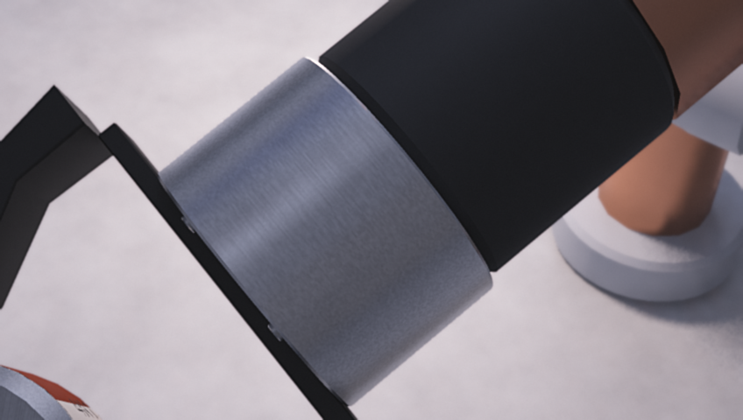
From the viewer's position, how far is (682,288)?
696 mm

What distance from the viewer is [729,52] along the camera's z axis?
0.933ft

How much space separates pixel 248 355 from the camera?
0.676 metres

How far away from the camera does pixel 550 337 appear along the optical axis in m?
0.688

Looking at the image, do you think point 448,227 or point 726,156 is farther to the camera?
point 726,156

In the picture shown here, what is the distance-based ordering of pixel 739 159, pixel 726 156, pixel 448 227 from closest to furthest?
pixel 448 227 → pixel 726 156 → pixel 739 159

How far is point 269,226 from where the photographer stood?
0.847 ft

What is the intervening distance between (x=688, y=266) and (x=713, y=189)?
49 millimetres

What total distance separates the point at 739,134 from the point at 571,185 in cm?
35.2

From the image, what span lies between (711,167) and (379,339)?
444 mm

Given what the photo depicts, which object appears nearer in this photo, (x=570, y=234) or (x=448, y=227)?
(x=448, y=227)

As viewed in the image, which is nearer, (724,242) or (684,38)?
(684,38)

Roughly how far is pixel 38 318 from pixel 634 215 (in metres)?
0.363

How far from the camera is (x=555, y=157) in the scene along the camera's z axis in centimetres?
27.1

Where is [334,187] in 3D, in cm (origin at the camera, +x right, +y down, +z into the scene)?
(-0.8, -0.5, 25.9)

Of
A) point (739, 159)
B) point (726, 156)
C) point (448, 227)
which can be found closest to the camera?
point (448, 227)

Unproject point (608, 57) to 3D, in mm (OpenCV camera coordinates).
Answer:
(55, -35, 268)

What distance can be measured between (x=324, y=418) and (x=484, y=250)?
0.055 metres

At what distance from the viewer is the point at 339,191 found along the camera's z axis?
25.9 centimetres

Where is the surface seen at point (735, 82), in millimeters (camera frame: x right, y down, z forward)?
(184, -64, 585)

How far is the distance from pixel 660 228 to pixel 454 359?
14.7 centimetres

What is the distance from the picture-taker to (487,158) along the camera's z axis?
0.265 meters

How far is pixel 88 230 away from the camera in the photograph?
0.744m
